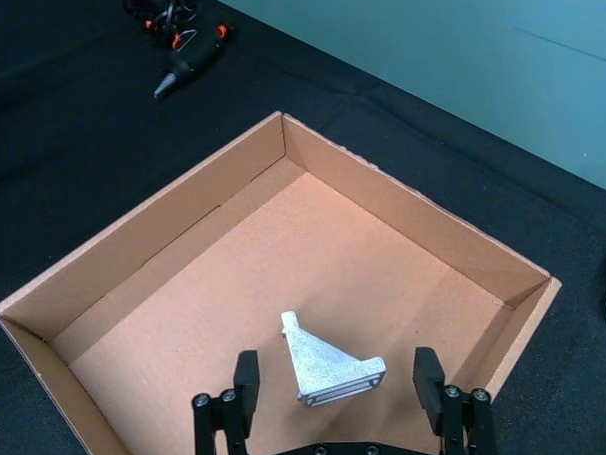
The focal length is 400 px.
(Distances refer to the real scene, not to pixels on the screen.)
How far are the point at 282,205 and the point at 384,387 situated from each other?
0.437ft

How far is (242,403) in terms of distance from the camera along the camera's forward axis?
0.13m

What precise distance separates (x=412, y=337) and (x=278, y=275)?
0.281 feet

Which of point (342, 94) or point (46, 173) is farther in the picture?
point (342, 94)

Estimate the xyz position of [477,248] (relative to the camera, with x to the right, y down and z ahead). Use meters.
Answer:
(0.098, 0.012, 0.220)

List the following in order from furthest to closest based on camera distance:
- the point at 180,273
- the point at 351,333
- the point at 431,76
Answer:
the point at 431,76 > the point at 180,273 > the point at 351,333

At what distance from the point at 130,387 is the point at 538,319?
0.677ft

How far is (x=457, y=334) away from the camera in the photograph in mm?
219

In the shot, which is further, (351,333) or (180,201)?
(180,201)

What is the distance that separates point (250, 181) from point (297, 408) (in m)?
0.16

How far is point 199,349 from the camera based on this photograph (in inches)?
8.51

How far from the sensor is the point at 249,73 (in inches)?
14.38

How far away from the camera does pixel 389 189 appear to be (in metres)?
0.24

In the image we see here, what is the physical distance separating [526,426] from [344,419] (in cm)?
9.1

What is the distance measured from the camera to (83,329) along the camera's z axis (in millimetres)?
224

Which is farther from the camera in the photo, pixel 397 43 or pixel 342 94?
pixel 397 43

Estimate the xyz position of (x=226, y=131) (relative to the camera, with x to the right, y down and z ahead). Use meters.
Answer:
(-0.062, -0.078, 0.321)

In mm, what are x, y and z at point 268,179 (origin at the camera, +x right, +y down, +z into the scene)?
(-25, -35, 287)

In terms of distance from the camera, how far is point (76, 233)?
0.27 metres

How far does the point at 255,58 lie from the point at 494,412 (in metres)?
0.35

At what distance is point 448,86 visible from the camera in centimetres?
62.1

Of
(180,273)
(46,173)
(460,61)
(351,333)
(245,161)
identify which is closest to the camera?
(351,333)

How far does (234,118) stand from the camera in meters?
0.33
